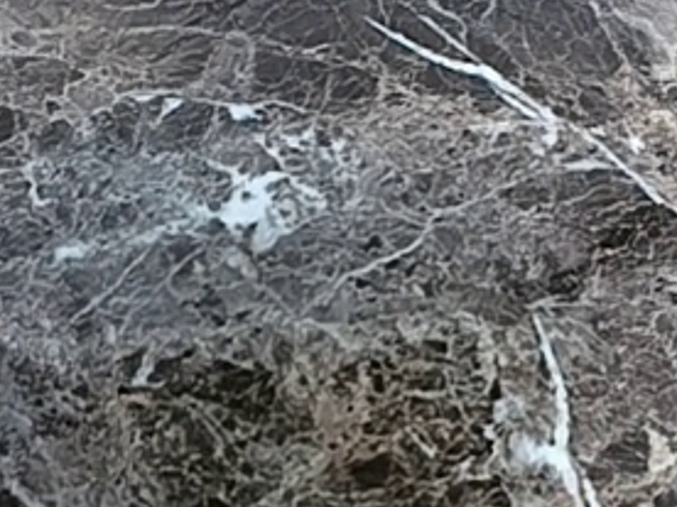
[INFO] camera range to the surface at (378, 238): 26.0cm
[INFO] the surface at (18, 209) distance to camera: 22.9cm
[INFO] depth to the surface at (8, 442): 19.9cm
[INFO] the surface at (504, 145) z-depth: 29.5cm
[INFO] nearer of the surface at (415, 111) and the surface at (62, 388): the surface at (62, 388)
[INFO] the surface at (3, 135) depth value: 23.8cm
